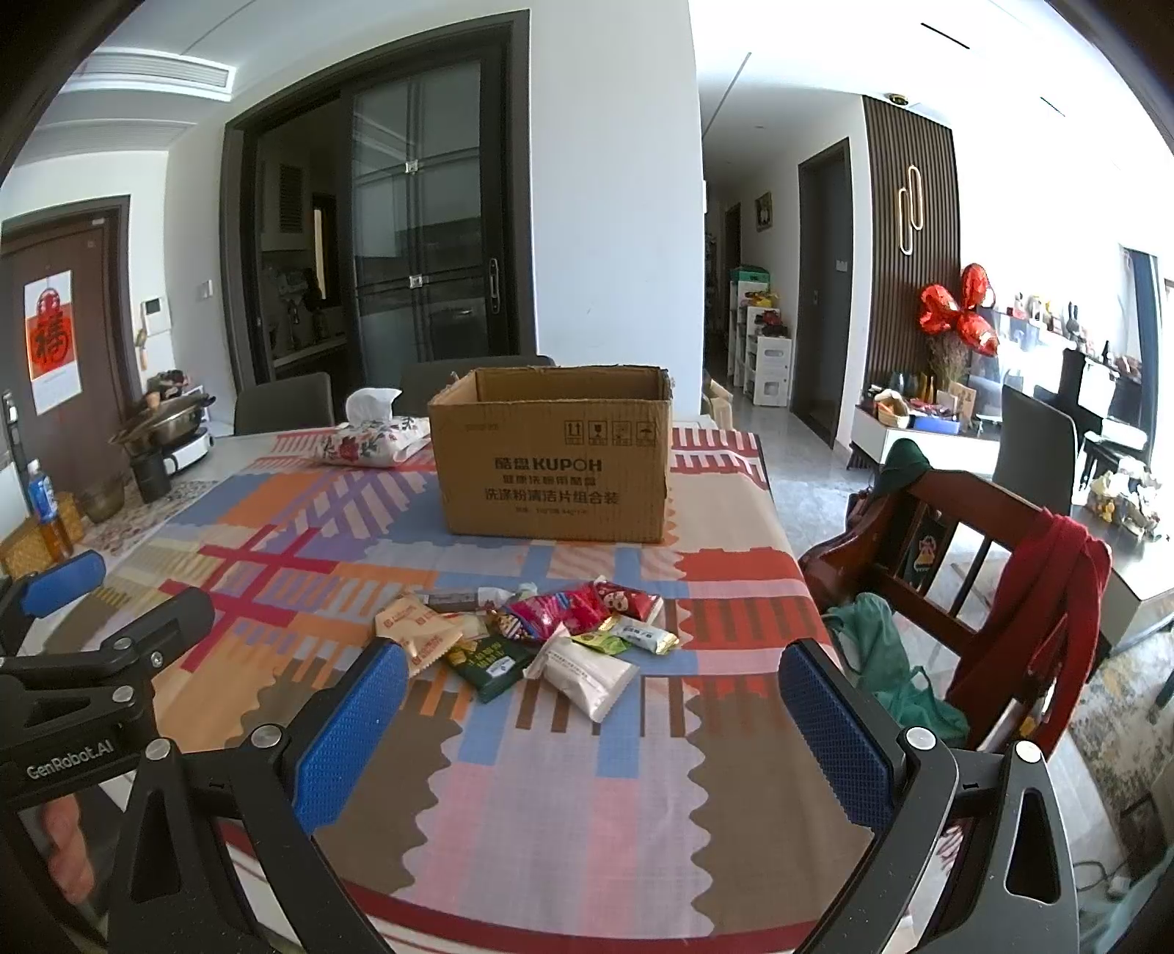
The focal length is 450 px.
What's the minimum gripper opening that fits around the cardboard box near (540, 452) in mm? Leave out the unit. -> 227
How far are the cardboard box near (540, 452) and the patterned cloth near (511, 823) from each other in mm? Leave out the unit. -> 311
